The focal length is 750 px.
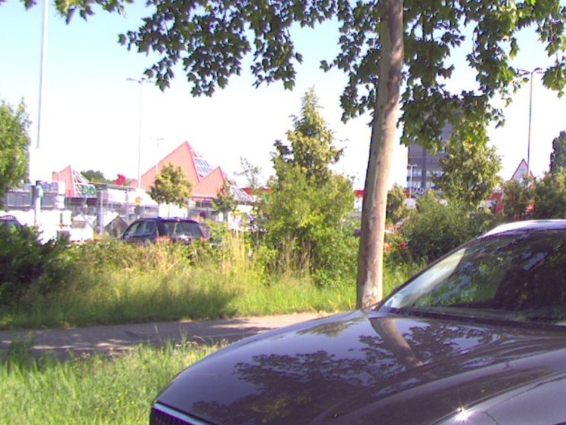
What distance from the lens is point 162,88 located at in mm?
9362

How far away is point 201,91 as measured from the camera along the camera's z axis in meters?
10.9

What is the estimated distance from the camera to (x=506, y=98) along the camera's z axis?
909cm

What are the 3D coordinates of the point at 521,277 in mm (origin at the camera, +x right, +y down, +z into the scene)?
(1534, 397, 4668)

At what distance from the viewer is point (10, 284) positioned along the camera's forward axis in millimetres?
13023

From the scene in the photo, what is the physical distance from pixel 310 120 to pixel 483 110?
16.5 metres

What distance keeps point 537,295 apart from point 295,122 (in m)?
21.9

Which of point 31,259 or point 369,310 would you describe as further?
point 31,259

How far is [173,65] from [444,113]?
3609mm

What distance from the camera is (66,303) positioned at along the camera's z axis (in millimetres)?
13003

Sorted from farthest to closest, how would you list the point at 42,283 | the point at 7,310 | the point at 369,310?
the point at 42,283
the point at 7,310
the point at 369,310

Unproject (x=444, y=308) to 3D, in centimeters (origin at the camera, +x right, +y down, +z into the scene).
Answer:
(87, 49, 392)

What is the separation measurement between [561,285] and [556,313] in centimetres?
17

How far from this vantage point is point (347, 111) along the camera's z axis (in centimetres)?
1188

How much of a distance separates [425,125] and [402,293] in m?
6.32

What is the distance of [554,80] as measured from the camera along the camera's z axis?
941 cm

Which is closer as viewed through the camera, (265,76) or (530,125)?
(265,76)

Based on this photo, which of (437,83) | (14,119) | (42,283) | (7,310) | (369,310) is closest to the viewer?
(369,310)

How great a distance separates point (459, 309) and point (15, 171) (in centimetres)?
3143

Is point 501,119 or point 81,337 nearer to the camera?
point 501,119

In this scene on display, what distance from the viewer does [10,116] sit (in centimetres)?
3300

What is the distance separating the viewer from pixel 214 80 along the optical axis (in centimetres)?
1088

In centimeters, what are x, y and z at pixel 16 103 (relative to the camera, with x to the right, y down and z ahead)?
(-1120, -445, 3368)
